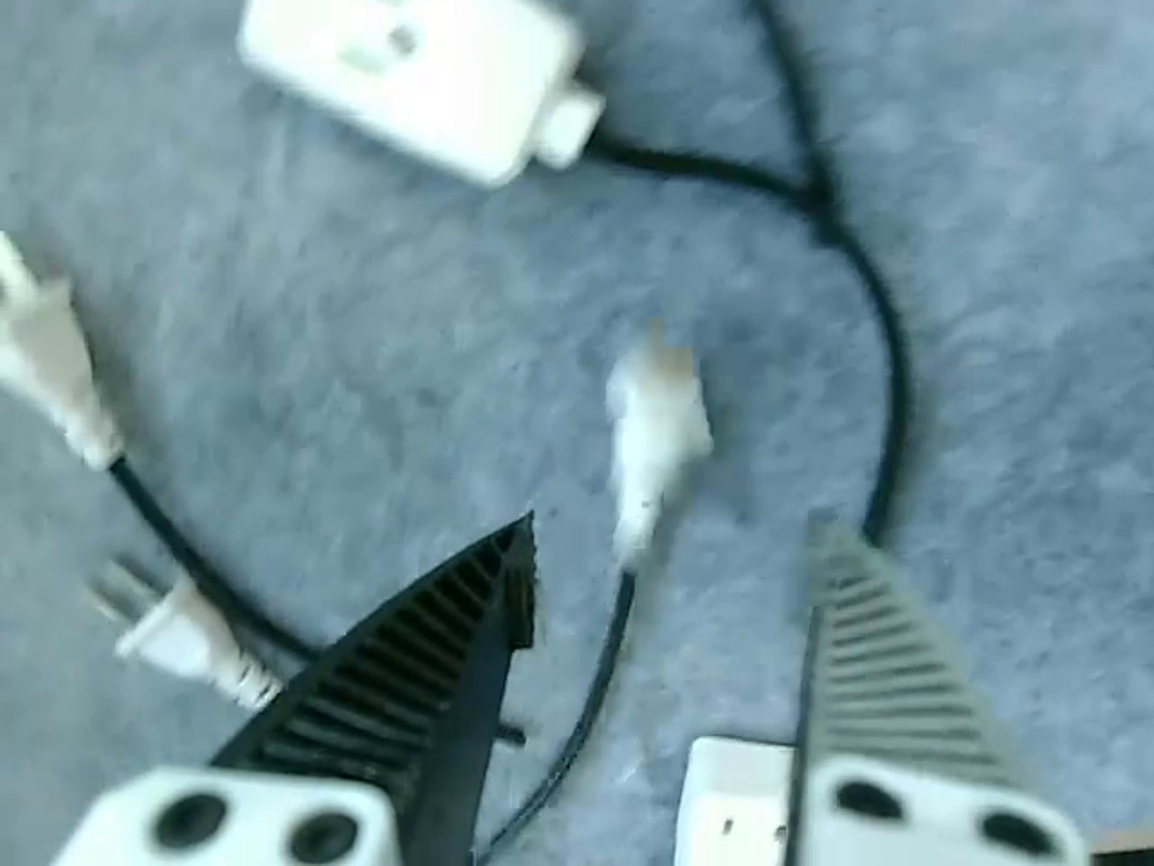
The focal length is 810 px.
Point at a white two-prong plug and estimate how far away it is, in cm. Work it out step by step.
Location: (653, 435)
Opposite edges: (612, 446), (712, 441)
Span in pixels = sqrt((712 - 612)^2 + (446 - 441)^2) = 100 px
Real span: about 2.3 cm
Depth = focal length * real span / span in pixels = 810 * 2.3 / 100 = 18.6 cm
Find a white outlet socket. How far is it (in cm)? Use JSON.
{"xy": [417, 62], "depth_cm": 15.0}
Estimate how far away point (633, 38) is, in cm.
15.8
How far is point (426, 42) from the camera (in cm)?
14.8
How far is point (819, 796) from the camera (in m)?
0.07
